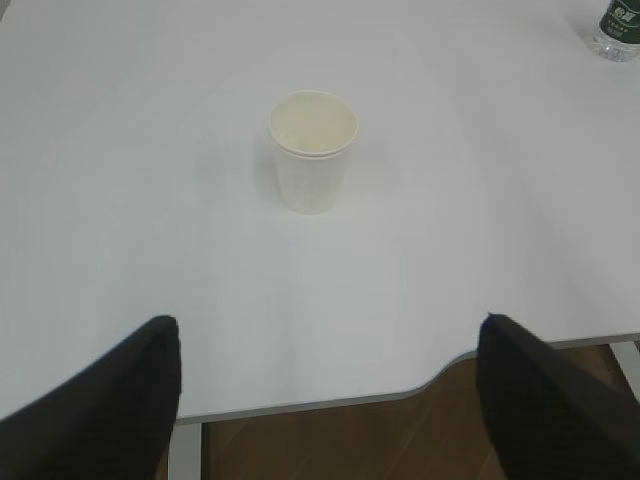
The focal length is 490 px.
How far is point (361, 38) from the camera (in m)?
0.610
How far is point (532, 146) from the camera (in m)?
0.506
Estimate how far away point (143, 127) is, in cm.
49.8
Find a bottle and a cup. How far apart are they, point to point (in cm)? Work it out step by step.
Bottle: pixel (616, 35), depth ≈ 58.9 cm
Cup: pixel (312, 124), depth ≈ 43.1 cm
Difference in the image plane ≈ 38.3 cm
Depth difference = 58.9 - 43.1 = 15.8 cm
Total distance = sqrt(difference in the image plane^2 + depth difference^2) = sqrt(38.3^2 + 15.8^2) = 41.4 cm
